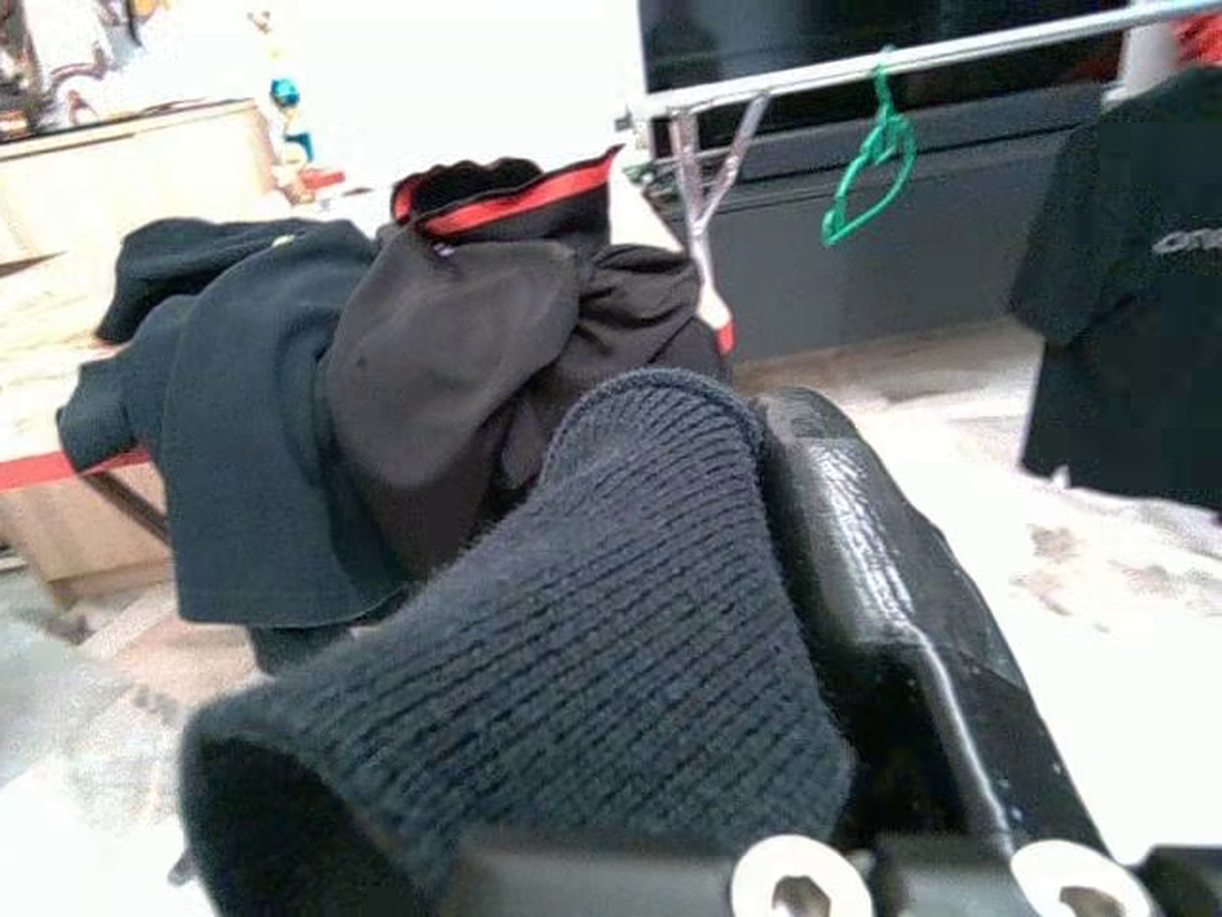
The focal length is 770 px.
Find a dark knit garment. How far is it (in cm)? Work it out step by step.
Location: (604, 669)
Opposite edges: (215, 703), (785, 594)
Span in pixels = √((785 - 215)² + (703 - 594)²) = 580 px
Actual span ≈ 5.0 cm
Distance = focal length × actual span / span in pixels = 770 × 5.0 / 580 = 6.6 cm
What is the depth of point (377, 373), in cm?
40.9
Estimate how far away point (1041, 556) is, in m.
1.445
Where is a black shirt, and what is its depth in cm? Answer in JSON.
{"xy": [1117, 287], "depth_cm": 105.9}
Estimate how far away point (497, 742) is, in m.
0.064
